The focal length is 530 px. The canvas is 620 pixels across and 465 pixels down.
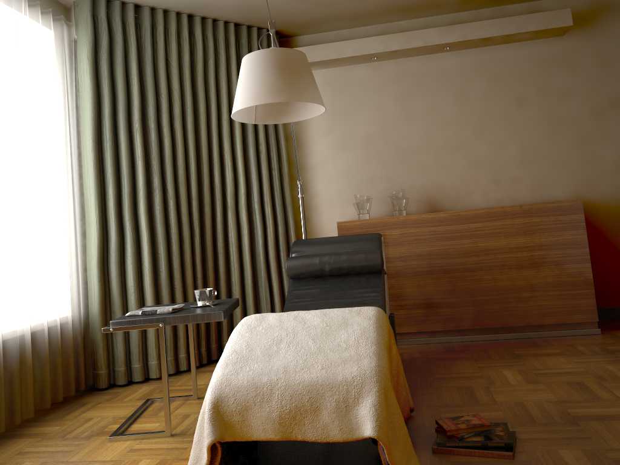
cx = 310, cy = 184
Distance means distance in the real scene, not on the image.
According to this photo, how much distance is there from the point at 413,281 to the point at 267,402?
2.18 metres

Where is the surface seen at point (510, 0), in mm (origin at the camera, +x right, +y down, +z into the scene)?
(1544, -1416, 4114)

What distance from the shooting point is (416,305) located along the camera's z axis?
12.2ft

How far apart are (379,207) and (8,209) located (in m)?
2.60

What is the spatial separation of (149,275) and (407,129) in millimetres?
2242

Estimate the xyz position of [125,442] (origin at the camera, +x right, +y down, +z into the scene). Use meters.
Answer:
(-0.81, 1.13, 2.33)

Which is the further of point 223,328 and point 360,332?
point 223,328

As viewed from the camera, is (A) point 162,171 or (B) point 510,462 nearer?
(B) point 510,462

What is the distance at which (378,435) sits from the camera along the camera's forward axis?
1.61m

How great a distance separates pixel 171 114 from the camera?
3.72m

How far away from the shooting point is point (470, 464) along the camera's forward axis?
1.83 meters

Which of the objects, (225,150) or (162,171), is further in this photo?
(225,150)

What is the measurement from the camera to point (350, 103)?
4.36 metres

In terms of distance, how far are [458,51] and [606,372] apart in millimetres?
2547

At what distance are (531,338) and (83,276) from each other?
116 inches

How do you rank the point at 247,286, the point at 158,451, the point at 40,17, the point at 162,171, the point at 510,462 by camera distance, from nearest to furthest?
1. the point at 510,462
2. the point at 158,451
3. the point at 40,17
4. the point at 162,171
5. the point at 247,286

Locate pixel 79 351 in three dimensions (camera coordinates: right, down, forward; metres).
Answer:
(-1.36, 0.98, 3.14)

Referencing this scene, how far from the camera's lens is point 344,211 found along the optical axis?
4.30m

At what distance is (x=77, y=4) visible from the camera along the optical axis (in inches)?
135

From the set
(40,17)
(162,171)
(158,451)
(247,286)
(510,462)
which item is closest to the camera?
(510,462)

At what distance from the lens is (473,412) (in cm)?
232

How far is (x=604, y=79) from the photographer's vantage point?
4053 millimetres

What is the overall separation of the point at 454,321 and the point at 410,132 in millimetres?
1484
